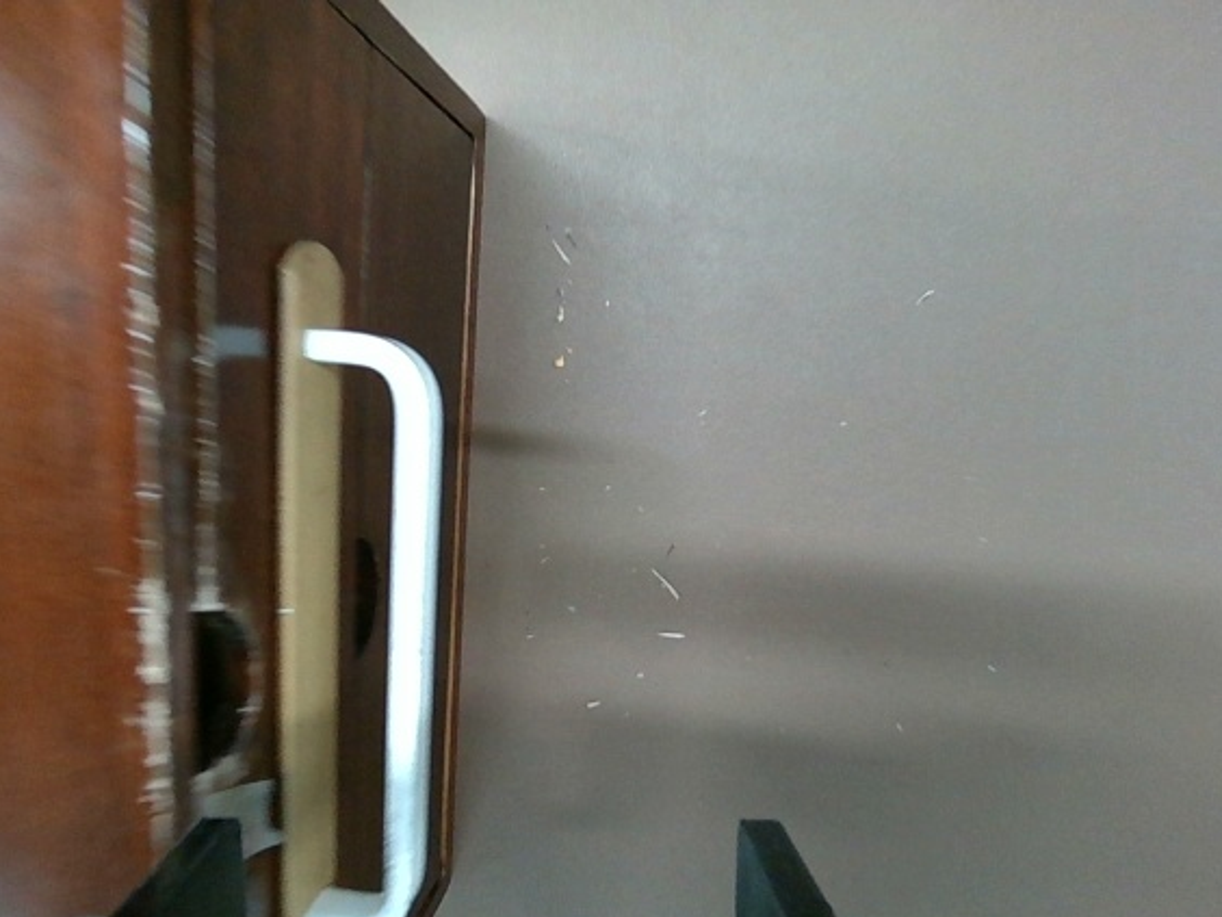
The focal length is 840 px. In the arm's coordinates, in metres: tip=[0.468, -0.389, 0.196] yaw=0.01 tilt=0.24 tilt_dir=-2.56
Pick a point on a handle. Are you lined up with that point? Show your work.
Handle: at (410, 629)
Going straight down, the gripper lands at: (617, 572)
Gap right in the picture ≈ -0.032 m
Gap up in the picture ≈ 0.028 m (measured in the arm's xy plane; from this camera angle, the point appears below the landing spot)
Picture right, in the arm's axes = (cos(yaw), sin(yaw)) = (cos(0.01), sin(0.01)) = (1.000, 0.010)
Picture up, in the arm's axes = (-sin(yaw), cos(yaw)) = (-0.010, 1.000)
Move = gap right × picture right + gap up × picture up = -0.032 × (1.000, 0.010) + 0.028 × (-0.010, 1.000) = (-0.032, 0.028) m
Goal = tip + move = (0.468, -0.389) + (-0.032, 0.028) = (0.436, -0.361) m
Distance to move = √((-0.032)² + 0.028²) = 0.043 m
Lined up (within 0.02 m)? 0.043 ≥ 0.02, so no
